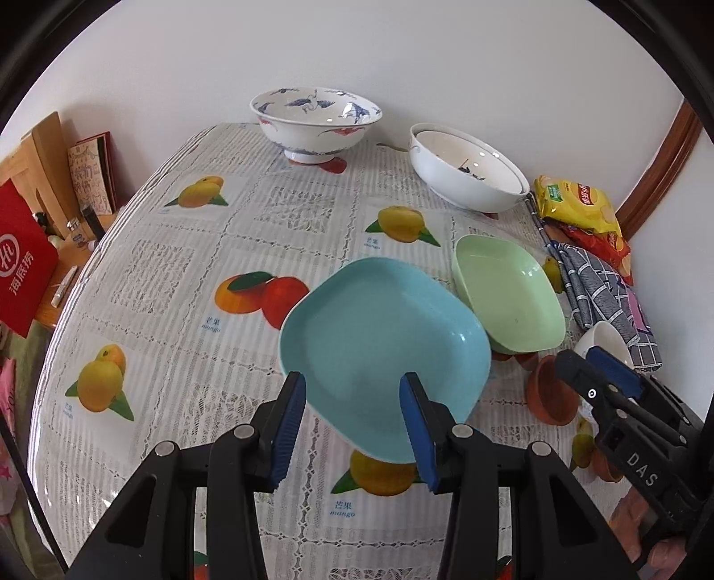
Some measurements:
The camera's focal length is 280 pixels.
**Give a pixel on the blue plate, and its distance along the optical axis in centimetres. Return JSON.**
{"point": [384, 353], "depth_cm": 21}

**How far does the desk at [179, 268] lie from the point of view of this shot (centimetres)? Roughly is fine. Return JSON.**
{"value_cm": 22}

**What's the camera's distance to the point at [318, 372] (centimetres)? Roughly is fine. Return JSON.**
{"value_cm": 19}

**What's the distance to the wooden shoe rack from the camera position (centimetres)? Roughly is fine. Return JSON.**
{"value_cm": null}

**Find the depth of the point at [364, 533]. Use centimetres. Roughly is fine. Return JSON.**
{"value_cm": 14}

